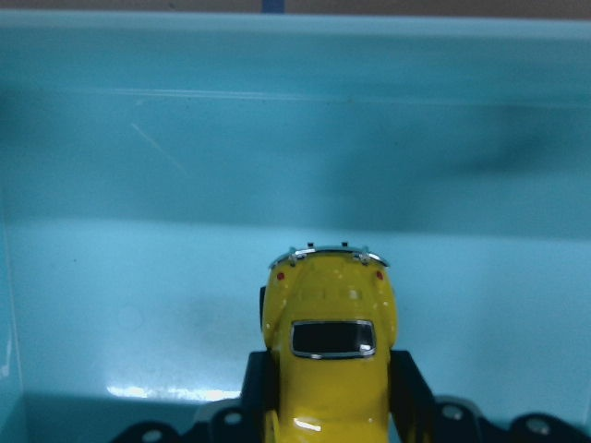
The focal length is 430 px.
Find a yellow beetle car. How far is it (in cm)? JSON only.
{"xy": [329, 325], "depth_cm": 13.3}
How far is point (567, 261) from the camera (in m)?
0.205
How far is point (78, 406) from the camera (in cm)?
23.5
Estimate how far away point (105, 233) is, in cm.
21.5
